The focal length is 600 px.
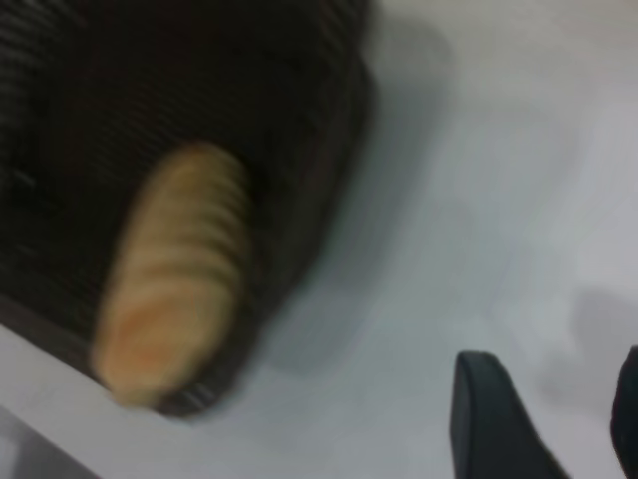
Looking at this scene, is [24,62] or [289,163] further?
[24,62]

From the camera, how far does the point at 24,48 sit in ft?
1.328

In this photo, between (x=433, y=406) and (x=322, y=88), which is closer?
(x=322, y=88)

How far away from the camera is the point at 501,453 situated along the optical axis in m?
0.088

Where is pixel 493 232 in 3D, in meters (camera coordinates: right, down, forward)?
(0.082, -0.006, 0.278)

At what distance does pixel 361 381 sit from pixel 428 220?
0.288 ft

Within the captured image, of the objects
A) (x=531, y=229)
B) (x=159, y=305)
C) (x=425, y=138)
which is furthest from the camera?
(x=425, y=138)

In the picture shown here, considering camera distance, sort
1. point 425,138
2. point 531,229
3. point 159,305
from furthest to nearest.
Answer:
point 425,138
point 531,229
point 159,305

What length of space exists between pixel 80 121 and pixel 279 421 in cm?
23.0

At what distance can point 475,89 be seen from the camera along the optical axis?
28.7 centimetres

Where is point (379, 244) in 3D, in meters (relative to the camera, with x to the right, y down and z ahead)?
(0.033, 0.000, 0.304)

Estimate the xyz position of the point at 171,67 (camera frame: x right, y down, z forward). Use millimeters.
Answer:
(-84, -105, 361)

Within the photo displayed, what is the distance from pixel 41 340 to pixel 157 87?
16.8 cm

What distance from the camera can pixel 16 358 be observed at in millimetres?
427

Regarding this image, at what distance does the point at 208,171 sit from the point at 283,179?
5.6 centimetres

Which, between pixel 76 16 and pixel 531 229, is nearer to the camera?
pixel 531 229

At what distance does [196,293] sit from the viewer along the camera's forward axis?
0.702 ft

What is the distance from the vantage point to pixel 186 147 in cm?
35.4

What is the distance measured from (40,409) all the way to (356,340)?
241 mm

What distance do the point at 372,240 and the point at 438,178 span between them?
0.147 feet

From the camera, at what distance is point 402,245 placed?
11.73 inches

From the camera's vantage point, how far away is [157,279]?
22.0cm

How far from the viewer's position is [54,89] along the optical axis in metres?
0.409
